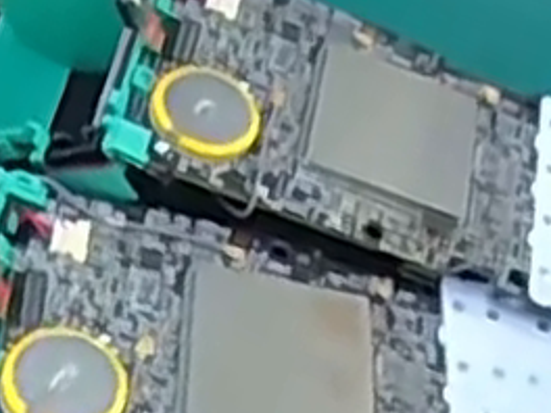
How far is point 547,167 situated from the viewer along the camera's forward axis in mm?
341

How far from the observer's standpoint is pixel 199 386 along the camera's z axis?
0.917 feet

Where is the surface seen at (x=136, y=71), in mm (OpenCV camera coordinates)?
(-31, -30, 311)

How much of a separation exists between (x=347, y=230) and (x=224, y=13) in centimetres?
6.2

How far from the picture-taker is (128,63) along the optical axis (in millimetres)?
312

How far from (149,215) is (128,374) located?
0.135 ft

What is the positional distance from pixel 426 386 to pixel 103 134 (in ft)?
0.29

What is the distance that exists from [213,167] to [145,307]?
3.6 centimetres

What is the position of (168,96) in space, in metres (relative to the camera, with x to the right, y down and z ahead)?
(-0.024, -0.024, 0.309)

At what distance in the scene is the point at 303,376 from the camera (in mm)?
288

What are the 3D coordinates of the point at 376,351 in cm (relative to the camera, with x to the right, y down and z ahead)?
(2.2, 3.1, 30.2)

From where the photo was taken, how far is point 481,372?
0.31 meters

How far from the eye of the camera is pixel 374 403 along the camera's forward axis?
29.2 centimetres

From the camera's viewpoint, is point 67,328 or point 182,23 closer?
point 67,328

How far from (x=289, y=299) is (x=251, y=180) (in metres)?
0.03

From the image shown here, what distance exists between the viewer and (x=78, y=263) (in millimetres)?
289

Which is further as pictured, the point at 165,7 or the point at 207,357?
the point at 165,7

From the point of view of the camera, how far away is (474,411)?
11.78 inches

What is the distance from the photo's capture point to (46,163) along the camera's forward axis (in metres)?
0.30

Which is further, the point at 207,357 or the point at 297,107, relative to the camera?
the point at 297,107
